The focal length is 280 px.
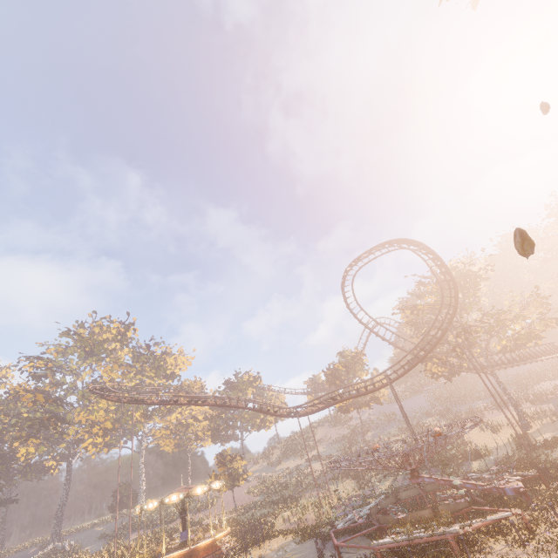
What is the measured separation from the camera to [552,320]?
101ft

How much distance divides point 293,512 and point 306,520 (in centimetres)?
483

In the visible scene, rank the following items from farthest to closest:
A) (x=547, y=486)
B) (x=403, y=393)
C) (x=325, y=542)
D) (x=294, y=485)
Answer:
(x=403, y=393), (x=294, y=485), (x=325, y=542), (x=547, y=486)

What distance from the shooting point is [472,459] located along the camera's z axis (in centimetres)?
2484

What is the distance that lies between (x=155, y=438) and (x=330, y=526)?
53874 millimetres

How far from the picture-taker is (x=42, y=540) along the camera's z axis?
173 feet

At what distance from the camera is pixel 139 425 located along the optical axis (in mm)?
54156

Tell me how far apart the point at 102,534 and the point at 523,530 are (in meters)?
62.3

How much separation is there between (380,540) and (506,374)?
64.3 m

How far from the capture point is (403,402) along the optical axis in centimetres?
6712

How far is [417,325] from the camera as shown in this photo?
38.5 meters

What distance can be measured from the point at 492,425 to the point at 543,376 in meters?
20.9

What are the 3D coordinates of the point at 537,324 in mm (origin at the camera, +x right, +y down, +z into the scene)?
(28434, 5035, 30688)

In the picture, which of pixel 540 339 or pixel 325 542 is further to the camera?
pixel 540 339

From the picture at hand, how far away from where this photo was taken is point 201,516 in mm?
39000

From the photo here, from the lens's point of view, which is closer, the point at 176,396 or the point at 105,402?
the point at 176,396

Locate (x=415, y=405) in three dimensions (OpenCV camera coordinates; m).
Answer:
(29.18, 27.12, 59.66)

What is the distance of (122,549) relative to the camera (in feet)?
102

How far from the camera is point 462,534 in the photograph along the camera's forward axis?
11383 mm

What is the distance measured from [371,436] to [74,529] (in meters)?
61.4

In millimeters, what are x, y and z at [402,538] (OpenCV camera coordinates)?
(5292, 11127, 11969)

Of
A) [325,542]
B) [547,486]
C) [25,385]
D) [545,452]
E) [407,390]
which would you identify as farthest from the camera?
[407,390]

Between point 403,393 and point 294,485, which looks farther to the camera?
point 403,393
